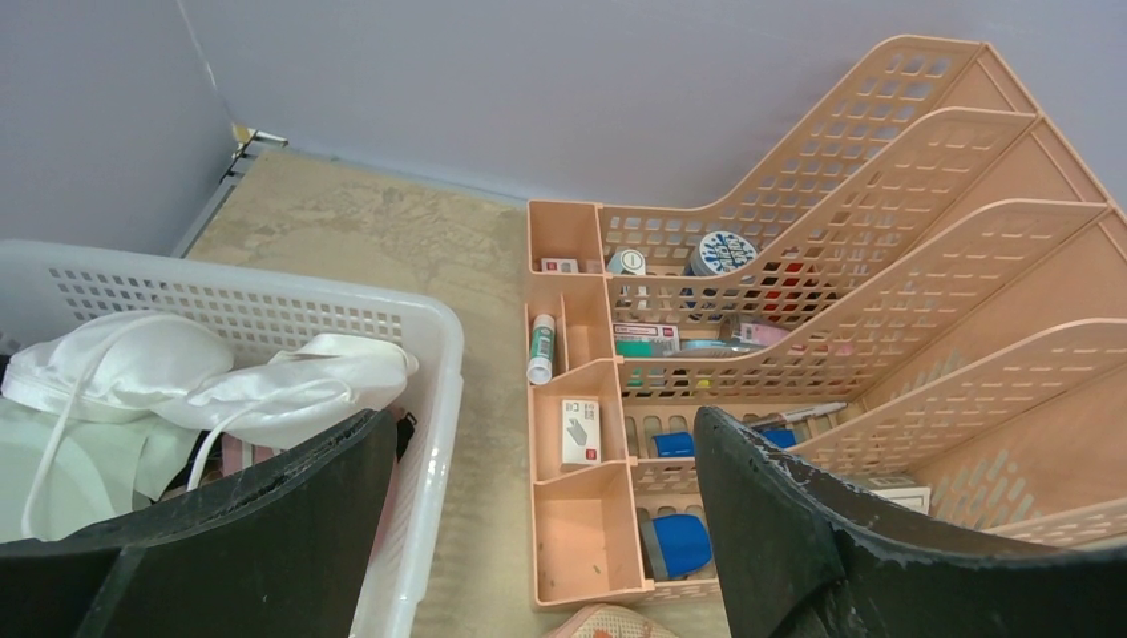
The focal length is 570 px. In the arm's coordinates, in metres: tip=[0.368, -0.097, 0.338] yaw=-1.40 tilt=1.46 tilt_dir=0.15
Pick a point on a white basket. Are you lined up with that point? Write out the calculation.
White basket: pixel (68, 285)
Spot straight below the gripper: (489, 617)
Offset right in the image ≈ -0.323 m
Offset up in the image ≈ 0.195 m
Image right, in the arm's axes = (cos(yaw), sin(yaw)) = (cos(-1.40), sin(-1.40)) = (0.170, -0.985)
Image up, in the arm's axes = (-sin(yaw), cos(yaw)) = (0.985, 0.170)
Move = offset right × image right + offset up × image up = -0.323 × (0.170, -0.985) + 0.195 × (0.985, 0.170) = (0.137, 0.351) m
Target = tip + move = (0.368, -0.097) + (0.137, 0.351) = (0.505, 0.254) m
Length of the move = √(0.137² + 0.351²) = 0.377 m
Lined up (within 0.02 m)? 0.377 ≥ 0.02, so no
